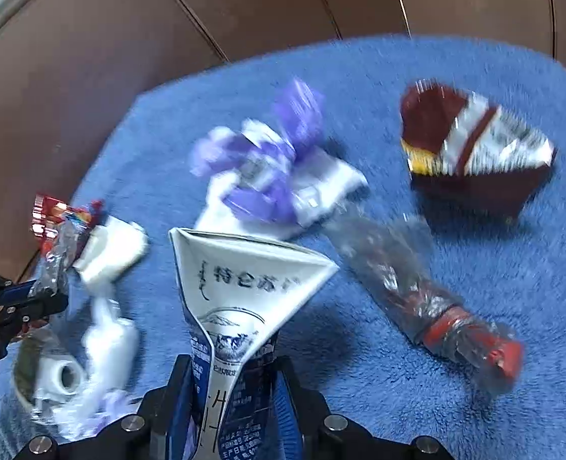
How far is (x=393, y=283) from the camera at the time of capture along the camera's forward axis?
12.6 centimetres

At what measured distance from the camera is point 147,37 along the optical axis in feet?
1.281

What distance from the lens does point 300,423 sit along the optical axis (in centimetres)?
7.1

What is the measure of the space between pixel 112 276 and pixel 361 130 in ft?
0.720

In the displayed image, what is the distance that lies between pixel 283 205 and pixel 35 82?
429mm

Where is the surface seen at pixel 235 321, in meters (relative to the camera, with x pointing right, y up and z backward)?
(-0.015, -0.029, -0.095)

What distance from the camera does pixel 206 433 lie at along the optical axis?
0.291ft

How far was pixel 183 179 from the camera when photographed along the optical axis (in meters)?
0.251

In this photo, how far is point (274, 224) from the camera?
0.181 m

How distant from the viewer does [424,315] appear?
114 mm

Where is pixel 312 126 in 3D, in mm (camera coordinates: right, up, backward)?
(19, 62, -179)

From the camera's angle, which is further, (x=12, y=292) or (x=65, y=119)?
(x=65, y=119)

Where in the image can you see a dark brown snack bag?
(475, 152)

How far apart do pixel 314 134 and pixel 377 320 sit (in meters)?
0.112

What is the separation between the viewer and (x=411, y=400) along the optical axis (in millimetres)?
110

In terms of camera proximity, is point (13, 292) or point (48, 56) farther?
point (48, 56)

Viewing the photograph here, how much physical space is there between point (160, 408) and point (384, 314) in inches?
4.12
